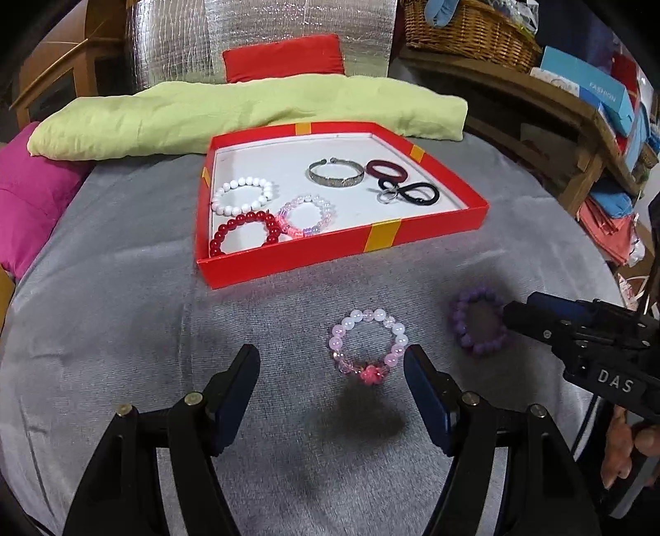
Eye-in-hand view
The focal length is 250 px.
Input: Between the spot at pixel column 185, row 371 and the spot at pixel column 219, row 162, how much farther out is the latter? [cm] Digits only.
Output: 16.9
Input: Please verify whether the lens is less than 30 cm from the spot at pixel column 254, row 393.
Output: yes
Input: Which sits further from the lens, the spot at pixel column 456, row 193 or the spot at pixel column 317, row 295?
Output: spot at pixel column 456, row 193
